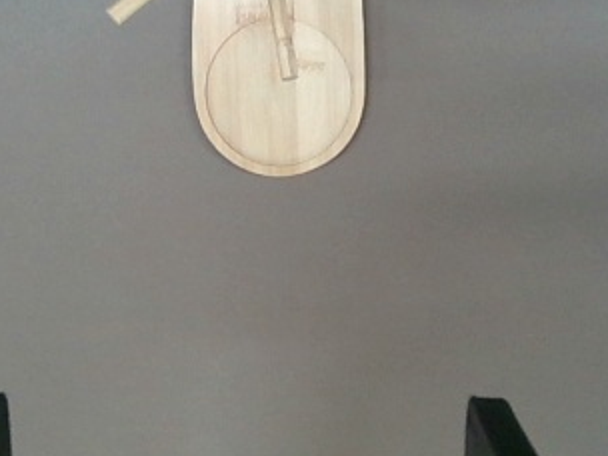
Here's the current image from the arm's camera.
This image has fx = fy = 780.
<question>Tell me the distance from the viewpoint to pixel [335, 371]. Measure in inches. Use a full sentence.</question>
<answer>Seen from the camera, pixel [335, 371] lies at a depth of 27.3 in.</answer>
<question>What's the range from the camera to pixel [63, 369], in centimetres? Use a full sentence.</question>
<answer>The z-distance from the camera to pixel [63, 369] is 69.9 cm.</answer>
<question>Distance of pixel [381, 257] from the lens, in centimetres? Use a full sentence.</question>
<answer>In this image, the depth of pixel [381, 257] is roughly 66.4 cm.</answer>
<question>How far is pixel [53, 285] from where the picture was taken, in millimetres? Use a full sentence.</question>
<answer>Looking through the camera, pixel [53, 285] is about 676 mm away.</answer>
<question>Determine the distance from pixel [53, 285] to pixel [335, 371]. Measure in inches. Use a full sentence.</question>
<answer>Pixel [53, 285] and pixel [335, 371] sit about 10.1 in from each other.</answer>
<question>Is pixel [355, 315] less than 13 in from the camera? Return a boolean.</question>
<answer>False</answer>
